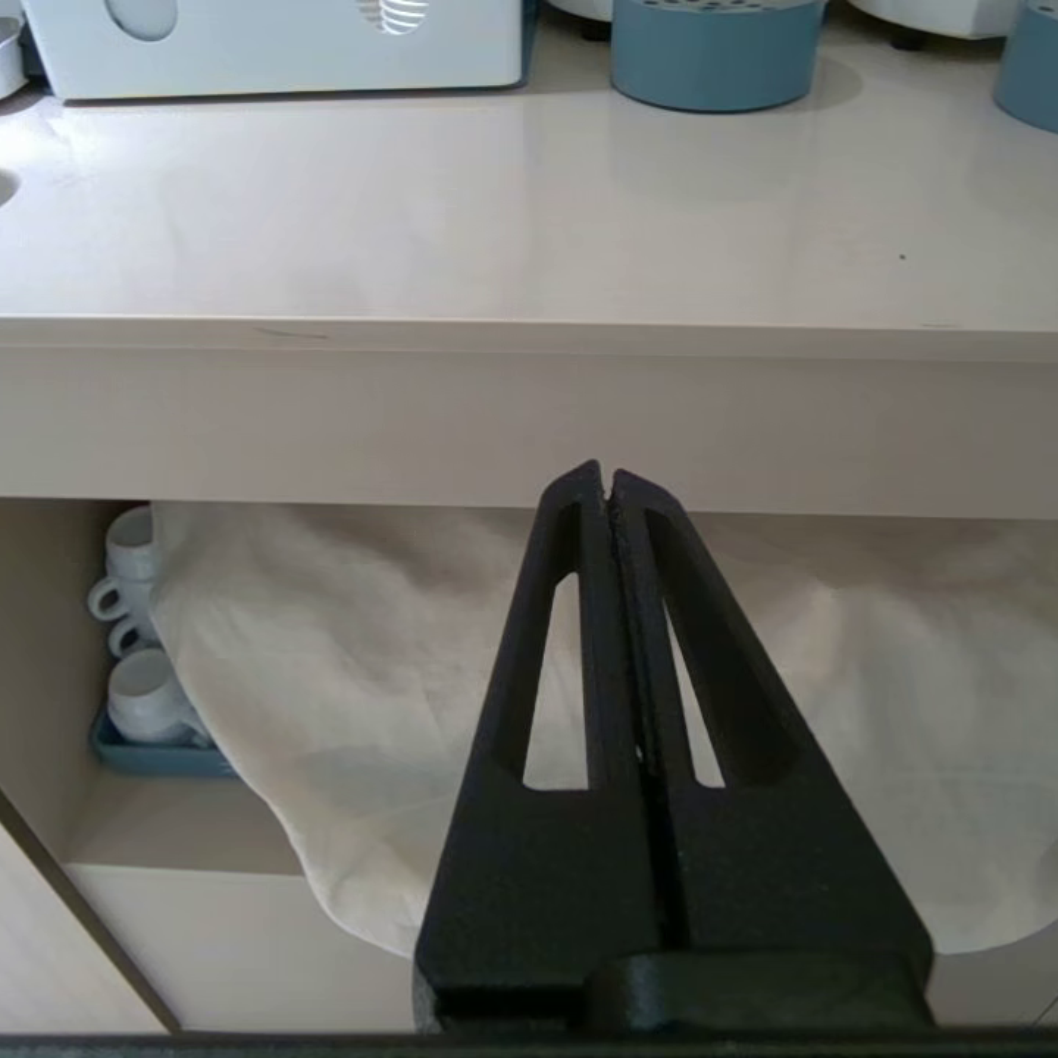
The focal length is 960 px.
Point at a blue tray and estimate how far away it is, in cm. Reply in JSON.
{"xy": [134, 758], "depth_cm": 78.2}
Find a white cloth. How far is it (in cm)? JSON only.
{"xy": [329, 607], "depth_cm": 70.7}
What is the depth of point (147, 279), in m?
0.410
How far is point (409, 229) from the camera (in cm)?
43.8
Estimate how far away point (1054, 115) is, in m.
0.499
